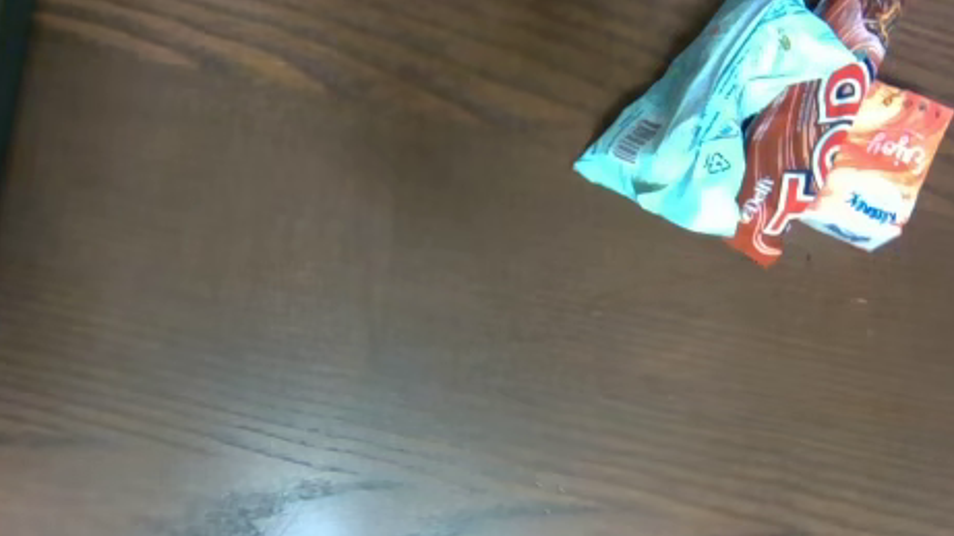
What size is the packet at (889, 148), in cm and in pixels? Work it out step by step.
Physical size ≈ 7.1 cm
Edge pixels: (845, 238), (916, 95)
Size in pixels = √((916 - 845)² + (238 - 95)²) = 160 px
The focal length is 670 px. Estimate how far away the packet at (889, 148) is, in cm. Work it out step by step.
Depth = focal length · physical size / size in pixels = 670 · 7.1 / 160 = 29.7 cm
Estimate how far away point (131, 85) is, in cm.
30.7
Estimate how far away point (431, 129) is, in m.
0.32
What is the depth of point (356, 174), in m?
0.32
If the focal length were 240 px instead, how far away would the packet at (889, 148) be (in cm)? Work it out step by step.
Depth = focal length · physical size / size in pixels = 240 · 7.1 / 160 = 10.7 cm
